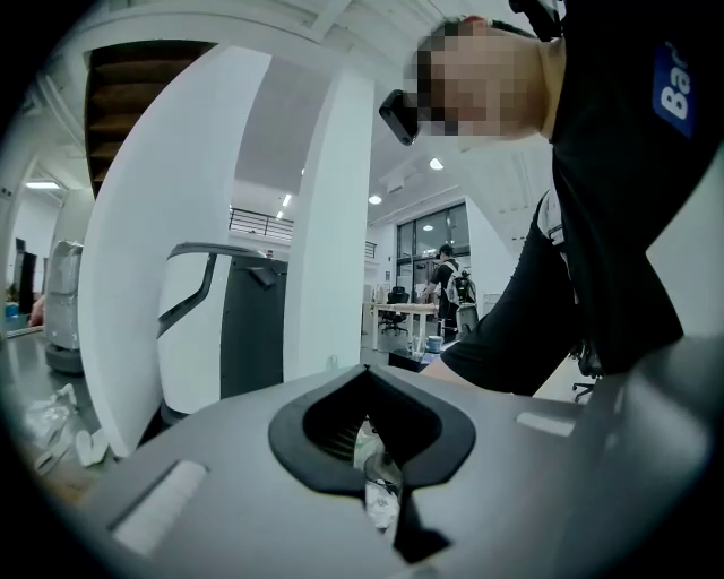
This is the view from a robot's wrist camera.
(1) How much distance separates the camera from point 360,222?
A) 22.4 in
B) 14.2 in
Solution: A
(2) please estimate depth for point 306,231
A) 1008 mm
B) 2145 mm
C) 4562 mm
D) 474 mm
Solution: D
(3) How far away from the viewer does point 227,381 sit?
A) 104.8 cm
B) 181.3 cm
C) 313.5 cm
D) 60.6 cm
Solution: D
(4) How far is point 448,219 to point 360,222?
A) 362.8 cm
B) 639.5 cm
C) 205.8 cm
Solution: B
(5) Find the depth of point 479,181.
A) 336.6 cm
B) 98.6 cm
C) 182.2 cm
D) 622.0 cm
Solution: C
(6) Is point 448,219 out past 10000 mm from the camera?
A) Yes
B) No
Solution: B
